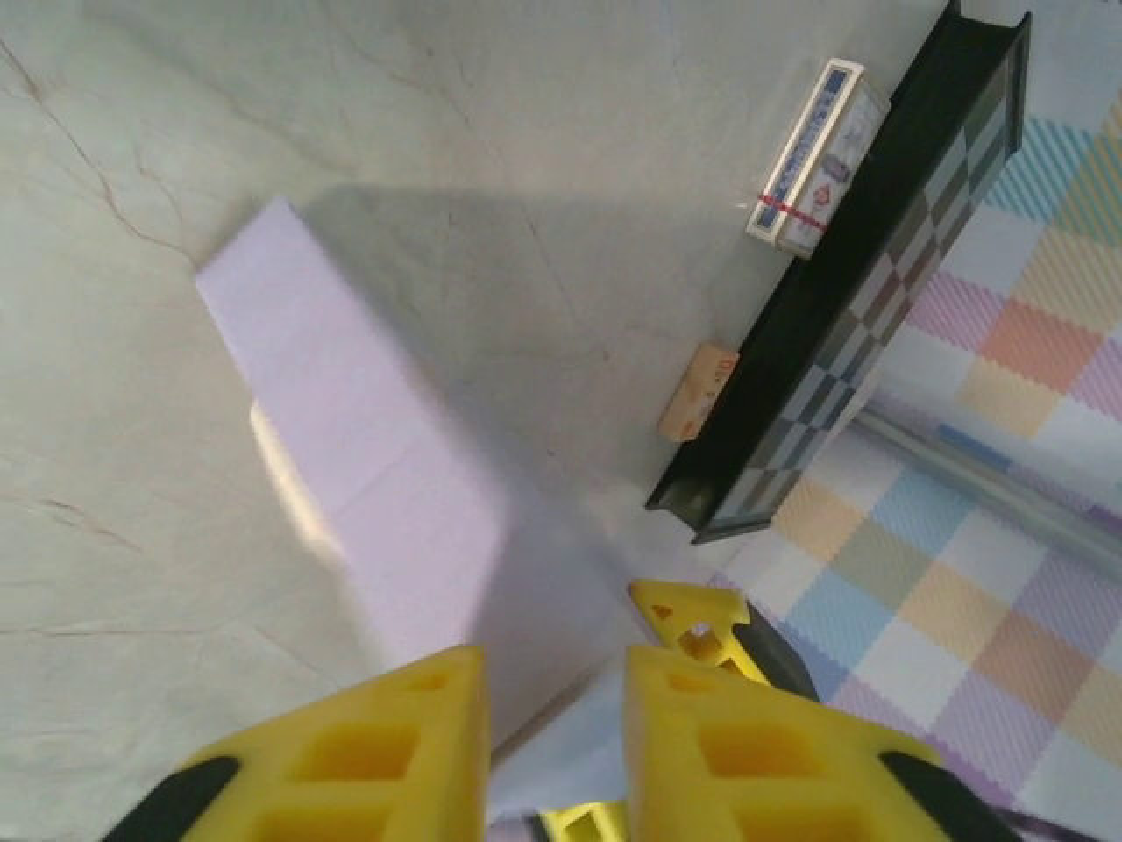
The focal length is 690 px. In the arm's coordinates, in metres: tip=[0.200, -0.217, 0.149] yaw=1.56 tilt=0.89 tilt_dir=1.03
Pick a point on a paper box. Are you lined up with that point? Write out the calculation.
Paper box: pixel (370, 455)
Where the gripper would land, going straight down: (118, 278)
Offset right in the image ≈ 0.010 m
Offset up in the image ≈ -0.008 m
Image right, in the arm's axes = (cos(yaw), sin(yaw)) = (cos(1.56), sin(1.56)) = (0.011, 1.000)
Image up, in the arm's axes = (-sin(yaw), cos(yaw)) = (-1.000, 0.011)
Move = offset right × image right + offset up × image up = 0.010 × (0.011, 1.000) + (-0.008) × (-1.000, 0.011) = (0.008, 0.010) m
Target = tip + move = (0.200, -0.217) + (0.008, 0.010) = (0.208, -0.207) m
Distance to move = √(0.008² + 0.010²) = 0.013 m
Lined up (within 0.02 m)? 0.013 < 0.02, so yes
